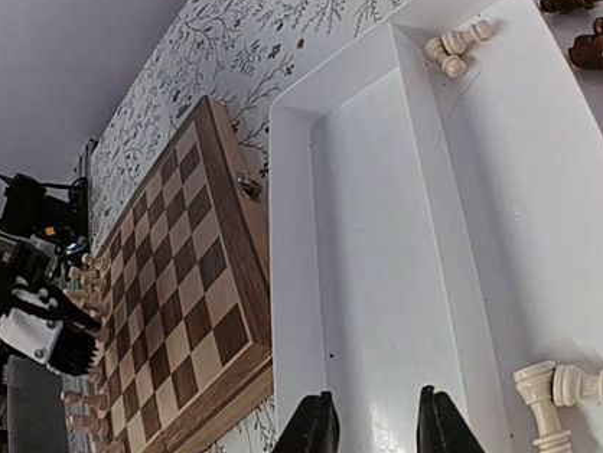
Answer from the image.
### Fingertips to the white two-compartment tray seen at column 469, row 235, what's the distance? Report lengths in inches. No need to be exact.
6 inches.

